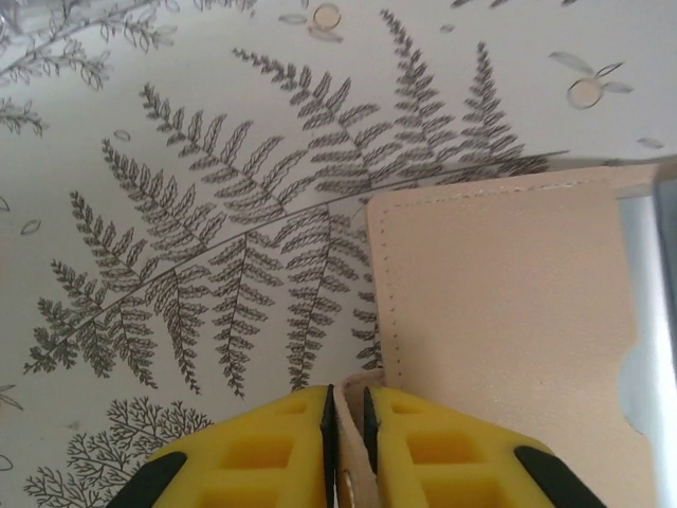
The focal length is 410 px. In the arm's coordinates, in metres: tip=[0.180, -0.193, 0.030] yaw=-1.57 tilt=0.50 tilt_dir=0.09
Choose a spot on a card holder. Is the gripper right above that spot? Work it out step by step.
Card holder: pixel (506, 320)
Going straight down, the gripper lands at: (352, 387)
Offset right in the image ≈ 0.039 m
Offset up in the image ≈ 0.018 m
Image right, in the arm's axes = (cos(yaw), sin(yaw)) = (cos(-1.57), sin(-1.57)) = (0.001, -1.000)
Image up, in the arm's axes = (-sin(yaw), cos(yaw)) = (1.000, 0.001)
Move = offset right × image right + offset up × image up = 0.039 × (0.001, -1.000) + 0.018 × (1.000, 0.001) = (0.018, -0.039) m
Goal = tip + move = (0.180, -0.193) + (0.018, -0.039) = (0.198, -0.232) m
Distance to move = √(0.018² + (-0.039)²) = 0.043 m
Lined up (within 0.02 m)? 0.043 ≥ 0.02, so no
